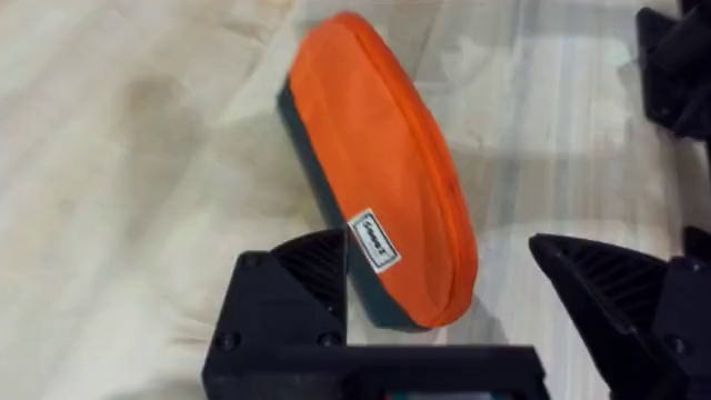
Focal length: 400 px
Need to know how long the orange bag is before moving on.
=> ~8.2 inches
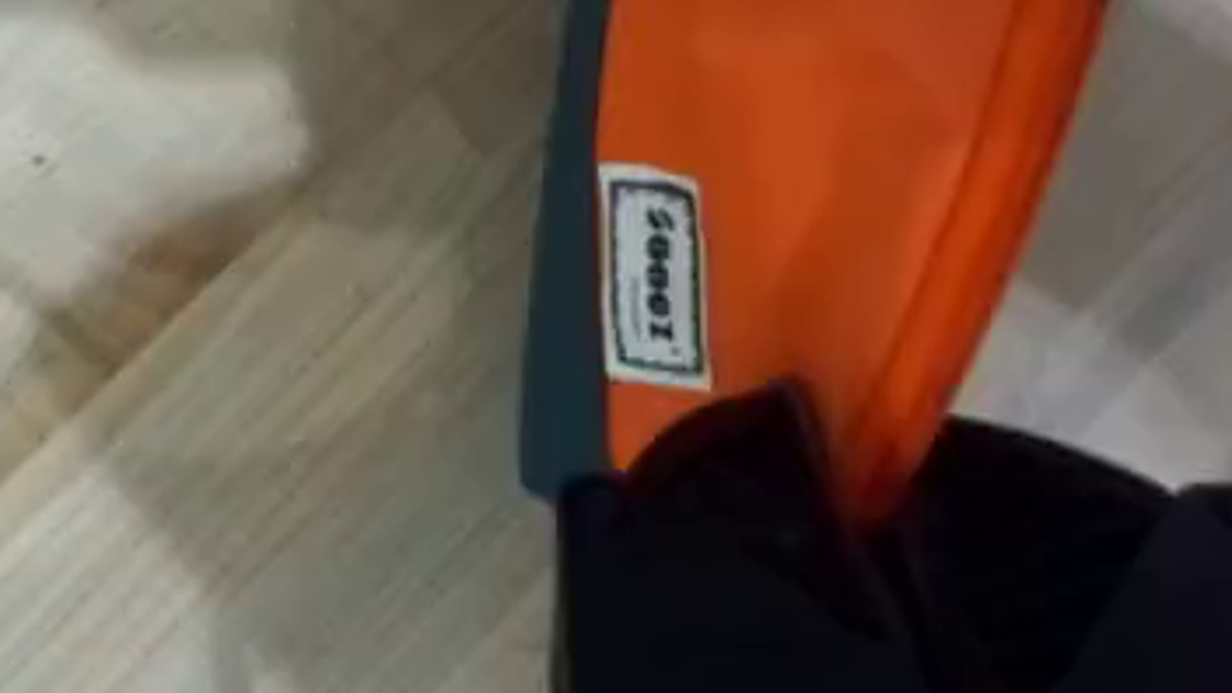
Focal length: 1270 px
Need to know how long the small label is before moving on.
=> ~1.4 inches
